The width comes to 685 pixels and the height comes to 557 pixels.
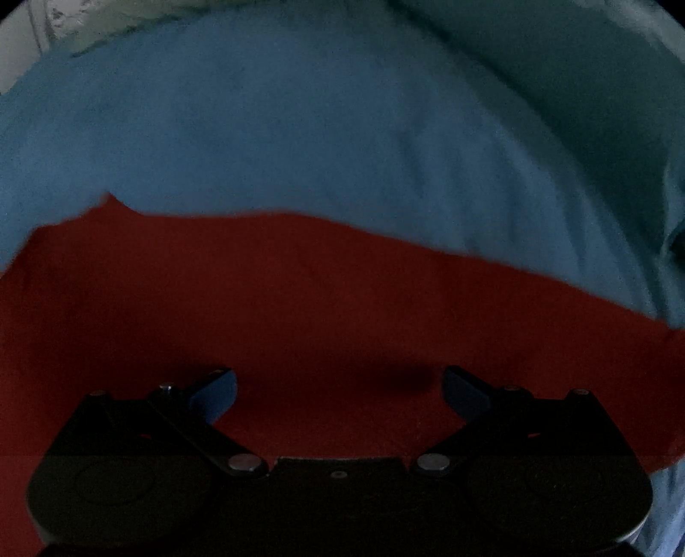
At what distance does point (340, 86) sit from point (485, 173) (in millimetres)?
174

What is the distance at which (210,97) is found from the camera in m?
0.26

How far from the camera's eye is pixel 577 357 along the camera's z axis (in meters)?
0.16

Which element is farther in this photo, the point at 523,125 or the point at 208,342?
the point at 523,125

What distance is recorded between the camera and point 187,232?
18.0 centimetres

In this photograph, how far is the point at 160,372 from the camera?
0.458 feet

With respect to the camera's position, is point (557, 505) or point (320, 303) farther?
point (320, 303)

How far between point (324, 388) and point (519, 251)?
156 millimetres

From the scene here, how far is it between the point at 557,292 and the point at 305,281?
0.521 ft

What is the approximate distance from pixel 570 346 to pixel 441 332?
0.09 m

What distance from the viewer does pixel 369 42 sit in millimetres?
340

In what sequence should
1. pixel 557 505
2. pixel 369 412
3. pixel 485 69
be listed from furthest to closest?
1. pixel 485 69
2. pixel 369 412
3. pixel 557 505

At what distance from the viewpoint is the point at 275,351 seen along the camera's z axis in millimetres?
150

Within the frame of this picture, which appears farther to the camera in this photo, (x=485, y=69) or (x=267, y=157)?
(x=485, y=69)

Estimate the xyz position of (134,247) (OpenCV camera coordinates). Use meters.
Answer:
(-0.136, -0.034, 0.174)

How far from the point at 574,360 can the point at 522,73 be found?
1.123ft

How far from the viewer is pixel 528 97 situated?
10.91 inches

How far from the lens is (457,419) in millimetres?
139

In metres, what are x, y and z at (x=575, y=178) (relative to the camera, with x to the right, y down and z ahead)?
(0.226, -0.119, 0.236)

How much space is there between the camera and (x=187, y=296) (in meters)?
0.16

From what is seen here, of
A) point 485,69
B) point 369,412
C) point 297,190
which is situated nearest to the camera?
point 369,412

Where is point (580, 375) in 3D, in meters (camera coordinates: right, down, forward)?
(0.143, 0.046, 0.151)

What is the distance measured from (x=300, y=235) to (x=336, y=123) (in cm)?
12.9
